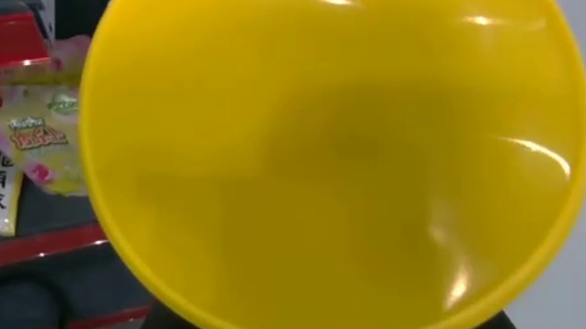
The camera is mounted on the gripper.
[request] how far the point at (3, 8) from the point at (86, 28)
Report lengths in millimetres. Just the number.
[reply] 314
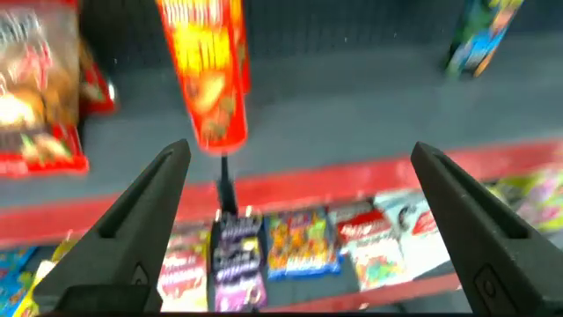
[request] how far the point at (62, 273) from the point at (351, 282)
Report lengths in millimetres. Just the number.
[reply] 666
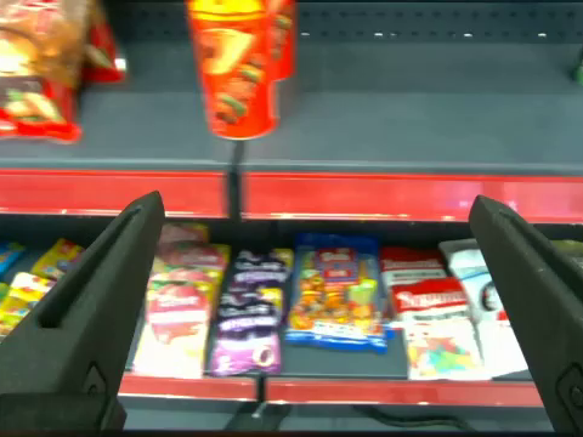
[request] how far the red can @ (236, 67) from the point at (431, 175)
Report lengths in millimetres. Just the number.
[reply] 186
